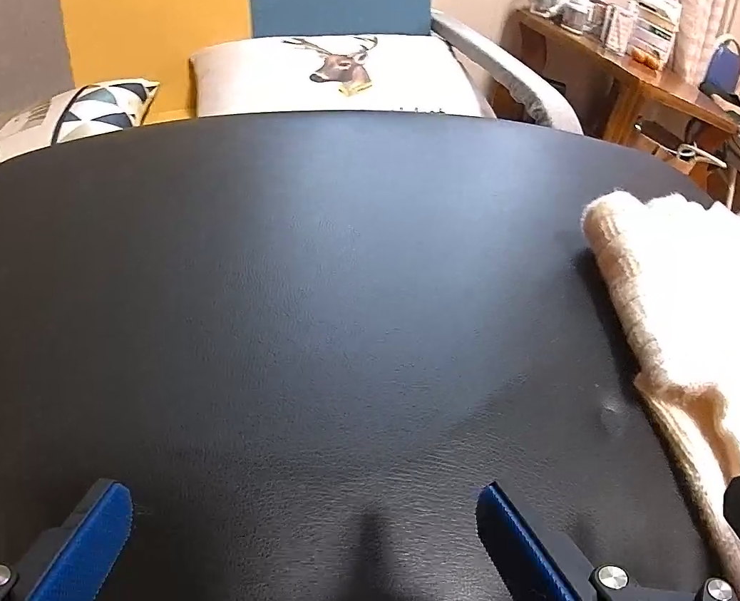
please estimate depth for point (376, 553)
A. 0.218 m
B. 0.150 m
B
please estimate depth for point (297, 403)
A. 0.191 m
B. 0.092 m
A
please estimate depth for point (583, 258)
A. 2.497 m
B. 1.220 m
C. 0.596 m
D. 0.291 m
D
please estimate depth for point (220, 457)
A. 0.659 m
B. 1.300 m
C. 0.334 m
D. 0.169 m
D
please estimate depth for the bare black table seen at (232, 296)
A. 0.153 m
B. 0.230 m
B
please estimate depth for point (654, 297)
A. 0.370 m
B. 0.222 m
B
